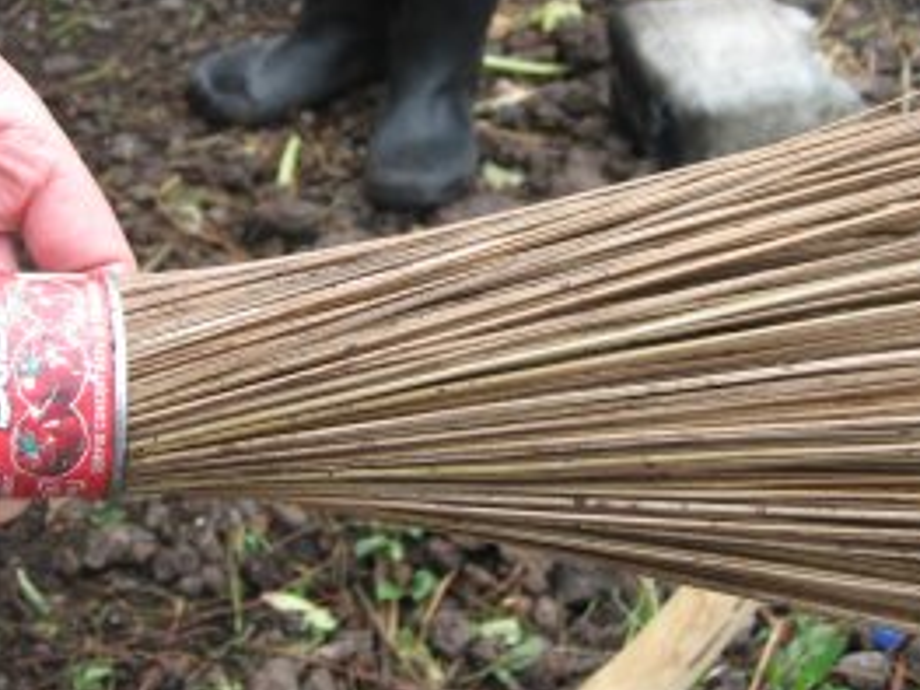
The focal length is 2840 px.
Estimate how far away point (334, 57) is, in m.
2.83
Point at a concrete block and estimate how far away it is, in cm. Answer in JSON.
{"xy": [718, 71], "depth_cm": 267.7}
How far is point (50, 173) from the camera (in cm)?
165.0
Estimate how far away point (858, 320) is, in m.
1.49
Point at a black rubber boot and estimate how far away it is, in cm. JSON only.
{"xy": [439, 54], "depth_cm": 270.7}
